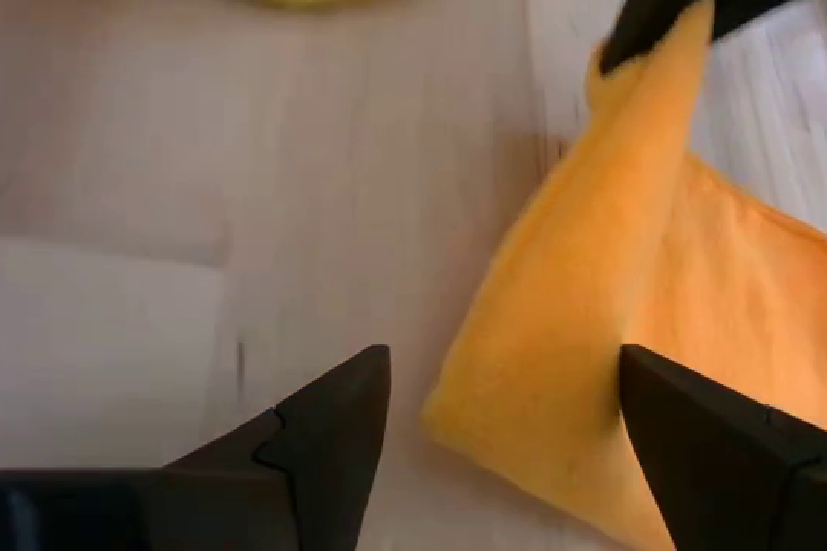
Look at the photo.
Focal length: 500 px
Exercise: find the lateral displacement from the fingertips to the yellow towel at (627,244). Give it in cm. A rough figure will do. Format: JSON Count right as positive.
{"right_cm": 3}

